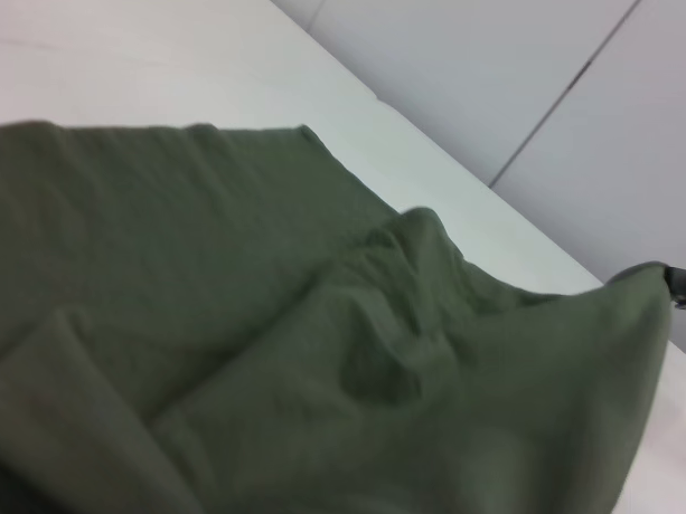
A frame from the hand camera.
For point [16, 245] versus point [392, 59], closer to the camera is point [16, 245].
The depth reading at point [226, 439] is 30.6 centimetres.
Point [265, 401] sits 33.5 centimetres from the camera.
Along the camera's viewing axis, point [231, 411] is 31.8 centimetres out.
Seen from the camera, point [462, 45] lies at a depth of 101.1 centimetres.
